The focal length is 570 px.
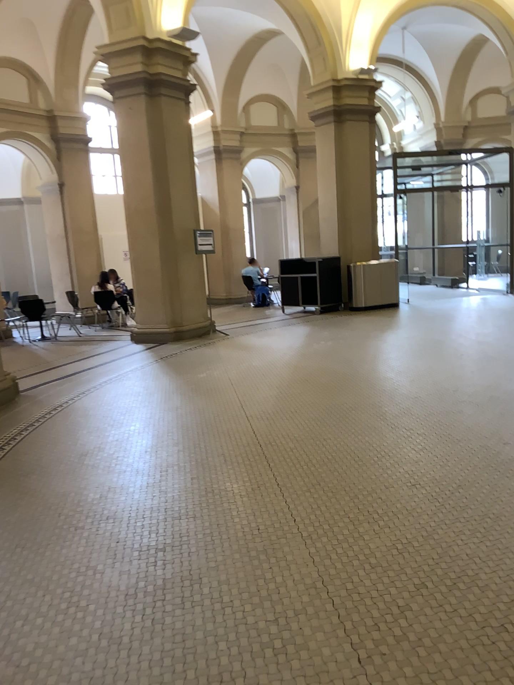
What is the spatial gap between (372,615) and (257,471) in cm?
156

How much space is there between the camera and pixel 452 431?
413cm

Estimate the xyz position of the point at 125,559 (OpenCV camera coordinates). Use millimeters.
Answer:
(-622, 1030, 2680)

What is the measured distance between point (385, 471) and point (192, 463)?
4.17 feet

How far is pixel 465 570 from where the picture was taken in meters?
2.40

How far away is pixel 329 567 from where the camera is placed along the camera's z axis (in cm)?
249

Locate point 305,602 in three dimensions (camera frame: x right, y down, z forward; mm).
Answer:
(187, 1039, 2262)

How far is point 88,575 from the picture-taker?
257 centimetres

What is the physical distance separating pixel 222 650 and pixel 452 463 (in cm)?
204

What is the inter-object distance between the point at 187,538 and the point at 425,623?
122 centimetres

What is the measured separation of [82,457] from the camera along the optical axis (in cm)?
410

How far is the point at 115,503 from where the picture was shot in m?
3.31

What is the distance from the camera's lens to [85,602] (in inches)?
93.3

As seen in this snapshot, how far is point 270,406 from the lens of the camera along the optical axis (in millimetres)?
4984

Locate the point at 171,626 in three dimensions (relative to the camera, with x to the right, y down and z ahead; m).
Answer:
(-0.33, 1.09, 2.18)

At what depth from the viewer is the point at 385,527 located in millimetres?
2805
